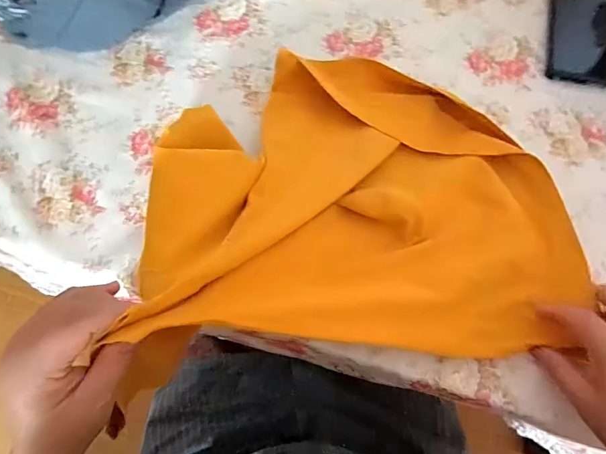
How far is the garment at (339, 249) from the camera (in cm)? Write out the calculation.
Edge pixels: (85, 351), (593, 292)
Real size ≈ 48.2 cm
Size in the image = √((593 − 85)² + (351 − 292)²) = 511 px
Focal length ≈ 400 px
Distance = focal length × real size ÷ size in the image = 400 × 48.2 ÷ 511 = 37.7 cm
